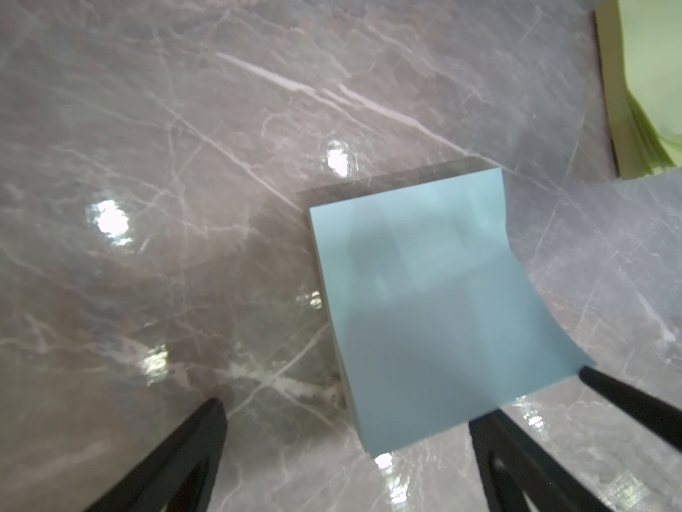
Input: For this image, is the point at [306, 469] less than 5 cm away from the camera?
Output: No
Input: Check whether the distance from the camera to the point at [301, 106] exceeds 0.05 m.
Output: Yes
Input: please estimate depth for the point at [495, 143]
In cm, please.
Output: 12.0 cm
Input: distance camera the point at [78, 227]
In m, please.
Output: 0.089 m
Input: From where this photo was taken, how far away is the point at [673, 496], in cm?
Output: 17.3 cm
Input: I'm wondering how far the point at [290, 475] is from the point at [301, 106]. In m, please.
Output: 0.129 m
